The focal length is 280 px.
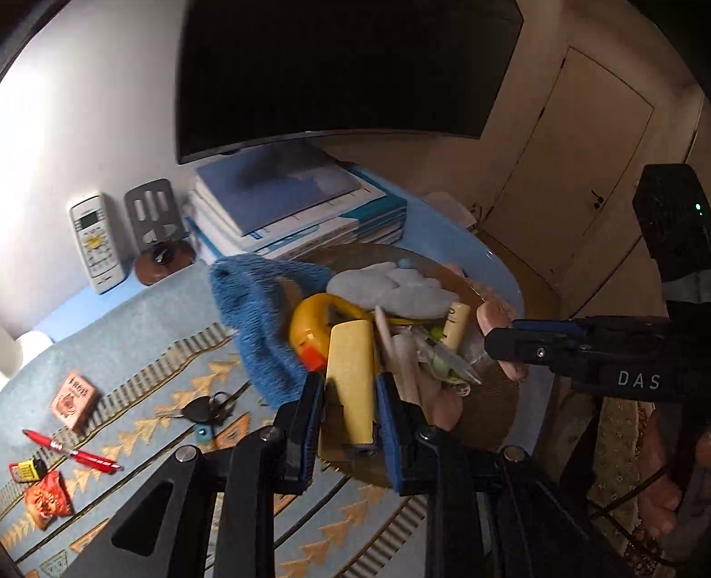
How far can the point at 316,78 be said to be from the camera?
0.26 metres

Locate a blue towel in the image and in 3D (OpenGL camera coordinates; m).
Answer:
[261,323], at (-0.065, -0.023, -0.183)

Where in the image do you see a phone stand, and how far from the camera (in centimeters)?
(154,223), 26.8 centimeters

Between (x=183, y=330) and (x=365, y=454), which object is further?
(x=183, y=330)

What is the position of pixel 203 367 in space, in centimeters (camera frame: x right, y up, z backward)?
(-15.4, -7.7, -24.5)

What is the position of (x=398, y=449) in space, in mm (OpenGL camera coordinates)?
(13, -47, -72)

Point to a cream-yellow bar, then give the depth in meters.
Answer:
[352, 359], 0.130 meters

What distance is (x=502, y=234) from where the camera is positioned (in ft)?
7.32

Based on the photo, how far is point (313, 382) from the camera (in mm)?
109

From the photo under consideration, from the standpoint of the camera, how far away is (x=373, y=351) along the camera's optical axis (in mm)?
137

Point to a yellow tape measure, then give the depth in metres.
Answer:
(316, 323), 0.189 metres

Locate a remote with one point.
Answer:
[95,241]

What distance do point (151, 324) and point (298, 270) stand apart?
19.1 centimetres

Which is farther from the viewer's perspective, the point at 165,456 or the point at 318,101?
the point at 318,101

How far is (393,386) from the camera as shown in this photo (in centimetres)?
10.6

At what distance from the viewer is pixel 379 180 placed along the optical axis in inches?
18.39

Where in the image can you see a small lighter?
[27, 470]

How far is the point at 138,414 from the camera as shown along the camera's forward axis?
7.51 inches

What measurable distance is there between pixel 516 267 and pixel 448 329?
2251 mm

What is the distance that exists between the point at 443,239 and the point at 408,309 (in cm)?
23.7

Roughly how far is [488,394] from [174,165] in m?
0.48

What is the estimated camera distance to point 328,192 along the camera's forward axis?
382 millimetres

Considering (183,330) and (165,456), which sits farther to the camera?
(183,330)
